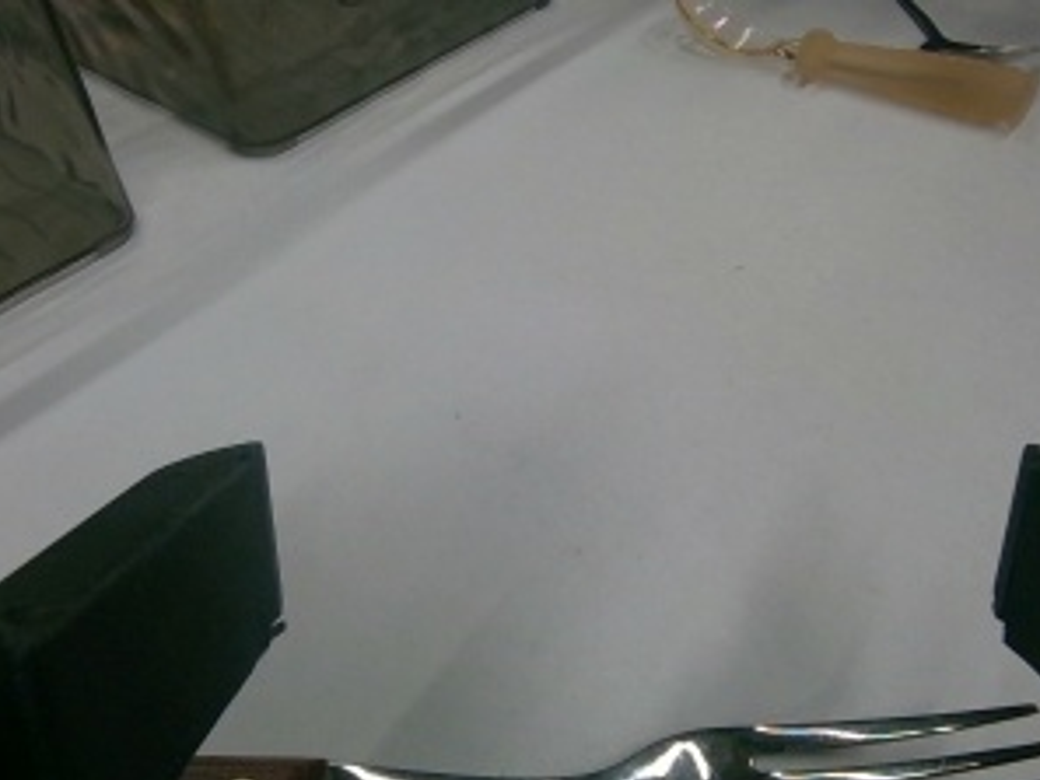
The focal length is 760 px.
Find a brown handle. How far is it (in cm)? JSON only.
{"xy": [978, 92], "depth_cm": 25.0}
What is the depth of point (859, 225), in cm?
21.4
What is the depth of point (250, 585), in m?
0.078
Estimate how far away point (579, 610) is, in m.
0.133
